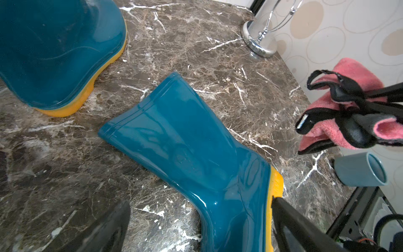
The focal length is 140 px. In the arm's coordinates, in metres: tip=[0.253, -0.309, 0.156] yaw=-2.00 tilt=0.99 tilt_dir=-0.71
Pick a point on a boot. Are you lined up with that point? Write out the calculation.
Boot: at (196, 148)
Where the gripper would land if it went straight down: (162, 203)
Error right in the image: about 0.044 m
Error up in the image: about 0.079 m
Image right, in the arm's axes = (cos(yaw), sin(yaw)) = (cos(-2.00), sin(-2.00)) = (-0.416, -0.909)
Image up, in the arm's axes = (-sin(yaw), cos(yaw)) = (0.909, -0.416)
Move = error right * image right + error up * image up = 0.044 * (-0.416, -0.909) + 0.079 * (0.909, -0.416) = (0.054, -0.073) m
Target = tip + move = (0.253, -0.309) + (0.054, -0.073) = (0.307, -0.382) m
Length of the move = sqrt(0.054^2 + (-0.073)^2) = 0.091 m
Lined up (within 0.02 m)? 0.091 >= 0.02, so no
